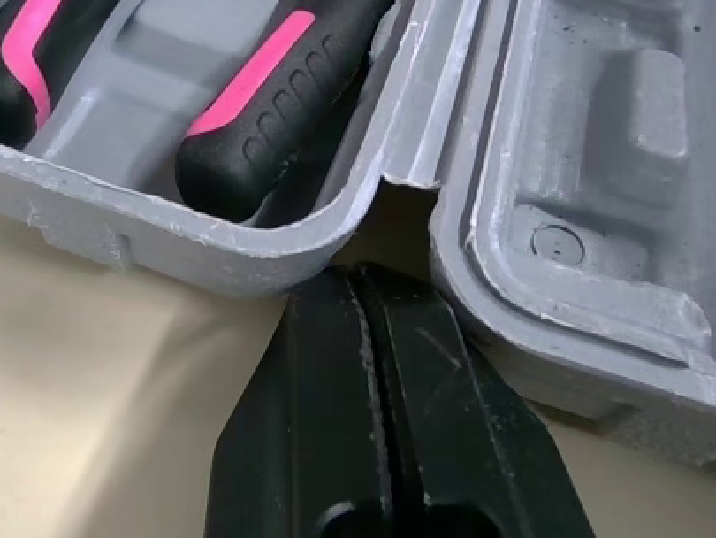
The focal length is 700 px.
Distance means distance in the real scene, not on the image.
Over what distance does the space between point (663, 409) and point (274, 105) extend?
0.055 meters

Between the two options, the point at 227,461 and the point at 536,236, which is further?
the point at 536,236

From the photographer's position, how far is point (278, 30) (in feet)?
0.304

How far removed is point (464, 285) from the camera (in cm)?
7.5

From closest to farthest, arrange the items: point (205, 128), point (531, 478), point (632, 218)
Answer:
point (531, 478), point (205, 128), point (632, 218)

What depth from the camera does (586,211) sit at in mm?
104

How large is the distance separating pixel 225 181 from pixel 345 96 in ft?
0.093

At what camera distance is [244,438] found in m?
0.065

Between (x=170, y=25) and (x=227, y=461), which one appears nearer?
(x=227, y=461)

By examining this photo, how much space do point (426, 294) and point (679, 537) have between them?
43mm

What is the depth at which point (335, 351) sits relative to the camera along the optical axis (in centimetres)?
6.8

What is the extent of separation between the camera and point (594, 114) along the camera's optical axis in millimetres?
112

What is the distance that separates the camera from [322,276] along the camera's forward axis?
0.267ft

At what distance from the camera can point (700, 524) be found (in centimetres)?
8.8

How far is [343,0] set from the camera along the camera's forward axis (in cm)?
9.5

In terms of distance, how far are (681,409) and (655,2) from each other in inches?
3.30

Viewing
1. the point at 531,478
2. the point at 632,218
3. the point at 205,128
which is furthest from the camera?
the point at 632,218

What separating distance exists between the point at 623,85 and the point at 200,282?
72 millimetres

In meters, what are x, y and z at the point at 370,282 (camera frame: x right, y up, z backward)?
(0.001, -0.001, -0.079)

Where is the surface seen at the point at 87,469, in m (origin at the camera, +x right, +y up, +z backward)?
(-0.033, -0.025, -0.084)

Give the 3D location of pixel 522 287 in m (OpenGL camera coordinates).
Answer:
(0.017, -0.002, -0.076)

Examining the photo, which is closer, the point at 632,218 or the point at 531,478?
the point at 531,478
